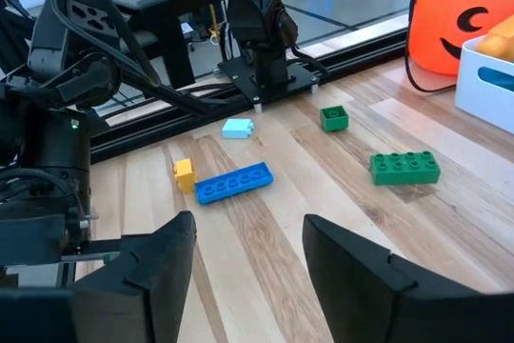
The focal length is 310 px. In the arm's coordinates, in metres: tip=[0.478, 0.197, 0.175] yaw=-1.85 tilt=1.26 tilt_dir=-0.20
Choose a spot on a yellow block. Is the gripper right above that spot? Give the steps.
Yellow block: pixel (184, 173)
Where the gripper would land: below the image
Offset right in the image ≈ -0.093 m
Offset up in the image ≈ 0.232 m
Image right, in the arm's axes = (cos(yaw), sin(yaw)) = (cos(-1.85), sin(-1.85)) = (-0.276, -0.961)
Image up, in the arm's axes = (-sin(yaw), cos(yaw)) = (0.961, -0.276)
Move = offset right × image right + offset up × image up = -0.093 × (-0.276, -0.961) + 0.232 × (0.961, -0.276) = (0.249, 0.025) m
New position = tip + move = (0.478, 0.197) + (0.249, 0.025) = (0.727, 0.222) m
Length of the move = √(0.249² + 0.025²) = 0.250 m
Lined up (within 0.02 m)? 0.250 ≥ 0.02, so no
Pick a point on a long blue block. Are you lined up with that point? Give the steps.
Long blue block: pixel (234, 183)
Where the gripper would land: below the image
Offset right in the image ≈ -0.033 m
Offset up in the image ≈ 0.220 m
Image right, in the arm's axes = (cos(yaw), sin(yaw)) = (cos(-1.85), sin(-1.85)) = (-0.276, -0.961)
Image up, in the arm's axes = (-sin(yaw), cos(yaw)) = (0.961, -0.276)
Move = offset right × image right + offset up × image up = -0.033 × (-0.276, -0.961) + 0.220 × (0.961, -0.276) = (0.221, -0.029) m
New position = tip + move = (0.478, 0.197) + (0.221, -0.029) = (0.699, 0.168) m
Length of the move = √(0.221² + (-0.029)²) = 0.223 m
Lined up (within 0.02 m)? 0.223 ≥ 0.02, so no
